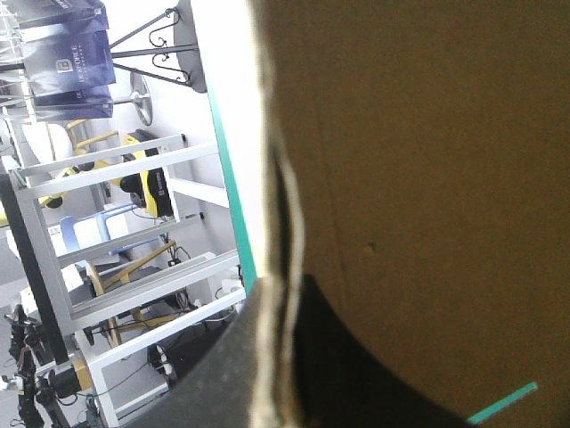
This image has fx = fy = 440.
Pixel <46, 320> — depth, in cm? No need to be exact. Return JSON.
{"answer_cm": 291}
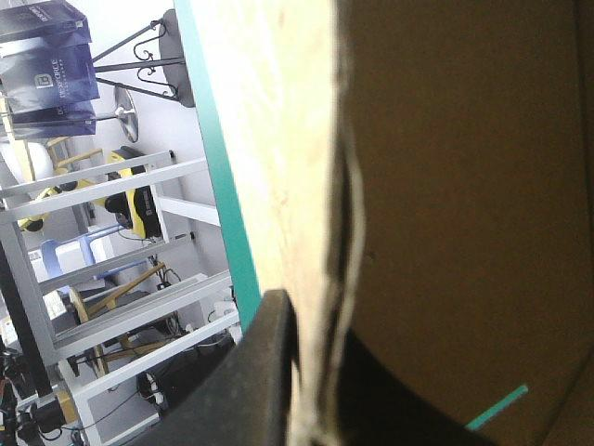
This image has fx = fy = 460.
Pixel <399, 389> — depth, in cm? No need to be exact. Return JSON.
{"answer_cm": 7}
